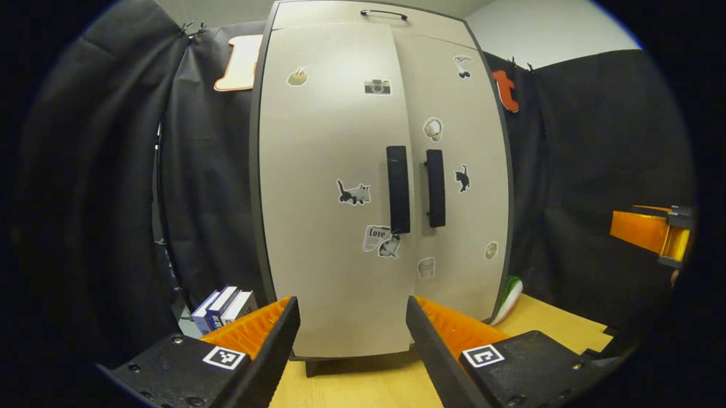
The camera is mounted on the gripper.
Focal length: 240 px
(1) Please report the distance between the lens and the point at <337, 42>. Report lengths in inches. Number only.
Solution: 13.1
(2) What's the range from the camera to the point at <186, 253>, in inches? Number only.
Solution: 22.4
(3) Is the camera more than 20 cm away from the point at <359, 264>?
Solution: yes
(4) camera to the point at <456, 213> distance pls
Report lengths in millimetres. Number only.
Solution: 399
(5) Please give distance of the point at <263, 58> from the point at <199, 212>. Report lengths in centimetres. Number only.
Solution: 56.0
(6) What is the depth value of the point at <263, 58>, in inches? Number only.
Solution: 12.6
